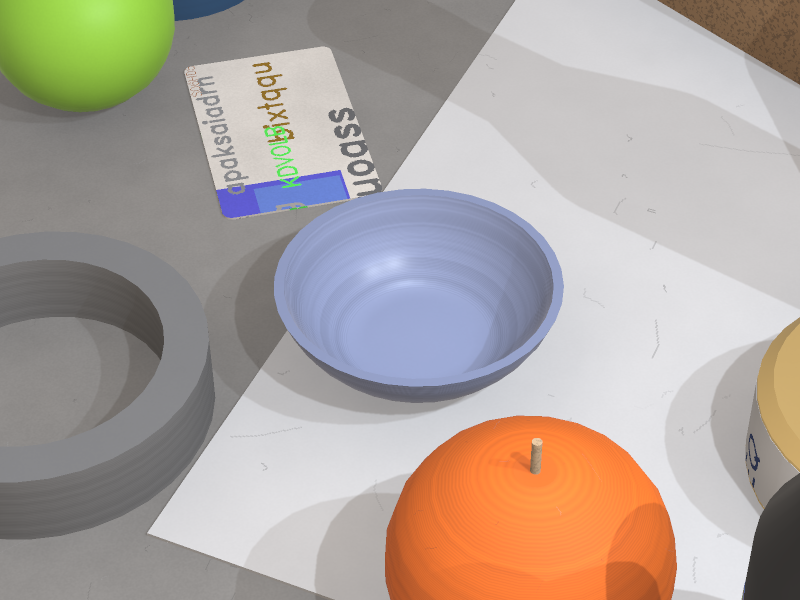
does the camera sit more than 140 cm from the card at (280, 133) no
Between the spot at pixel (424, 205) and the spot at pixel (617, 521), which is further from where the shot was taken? Out of the spot at pixel (617, 521) and the spot at pixel (424, 205), the one further from the camera is the spot at pixel (424, 205).
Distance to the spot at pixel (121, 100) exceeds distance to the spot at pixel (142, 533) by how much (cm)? Compared with the spot at pixel (142, 533), the spot at pixel (121, 100) is farther from the lens by 12.4 cm.
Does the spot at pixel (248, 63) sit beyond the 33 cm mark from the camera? yes
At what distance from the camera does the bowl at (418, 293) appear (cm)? From where the picture was taken, the bowl at (418, 293) is about 58.0 cm away.
